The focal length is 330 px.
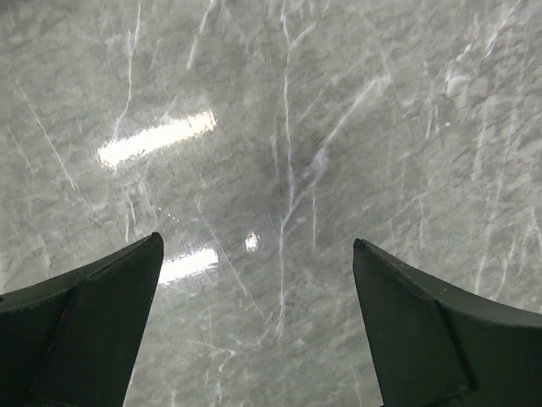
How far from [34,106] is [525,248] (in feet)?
1.506

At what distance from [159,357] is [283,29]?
30.3cm

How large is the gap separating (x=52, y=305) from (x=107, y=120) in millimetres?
220

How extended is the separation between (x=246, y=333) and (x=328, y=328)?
3.08 inches

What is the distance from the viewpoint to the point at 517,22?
0.288m

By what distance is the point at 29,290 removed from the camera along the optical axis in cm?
8.4

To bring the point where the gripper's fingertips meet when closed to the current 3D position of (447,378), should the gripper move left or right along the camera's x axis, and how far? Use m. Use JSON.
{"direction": "right", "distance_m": 0.044}

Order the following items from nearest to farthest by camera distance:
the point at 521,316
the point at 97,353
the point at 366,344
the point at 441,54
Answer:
the point at 521,316, the point at 97,353, the point at 441,54, the point at 366,344

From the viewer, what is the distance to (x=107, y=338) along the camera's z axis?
0.101 metres

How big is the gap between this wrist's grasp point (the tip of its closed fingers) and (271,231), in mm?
143

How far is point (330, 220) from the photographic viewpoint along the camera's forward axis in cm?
29.7

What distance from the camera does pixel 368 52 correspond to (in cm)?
27.6

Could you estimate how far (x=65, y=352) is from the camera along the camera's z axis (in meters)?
0.081

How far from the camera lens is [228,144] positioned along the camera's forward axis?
27.5 centimetres

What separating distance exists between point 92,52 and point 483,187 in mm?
358

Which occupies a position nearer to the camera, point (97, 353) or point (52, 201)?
point (97, 353)

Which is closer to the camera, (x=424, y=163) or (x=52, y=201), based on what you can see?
(x=52, y=201)

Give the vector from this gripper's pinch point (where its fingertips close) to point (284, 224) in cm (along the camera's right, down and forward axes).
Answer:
(1.9, -0.1, 14.3)

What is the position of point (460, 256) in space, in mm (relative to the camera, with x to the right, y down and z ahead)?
(186, 49, 320)

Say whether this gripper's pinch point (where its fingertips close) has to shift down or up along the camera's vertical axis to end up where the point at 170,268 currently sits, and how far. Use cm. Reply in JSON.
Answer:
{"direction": "down", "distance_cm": 3.6}

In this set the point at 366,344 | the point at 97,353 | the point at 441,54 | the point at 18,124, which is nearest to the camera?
the point at 97,353

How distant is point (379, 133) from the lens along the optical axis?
28.9 cm

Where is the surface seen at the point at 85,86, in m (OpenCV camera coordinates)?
(-0.143, -0.092, 0.254)

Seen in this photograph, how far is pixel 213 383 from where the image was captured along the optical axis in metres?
0.310

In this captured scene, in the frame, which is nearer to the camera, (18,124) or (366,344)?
(18,124)

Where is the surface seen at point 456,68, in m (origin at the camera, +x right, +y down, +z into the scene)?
(0.164, -0.121, 0.288)

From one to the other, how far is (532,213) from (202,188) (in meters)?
0.318
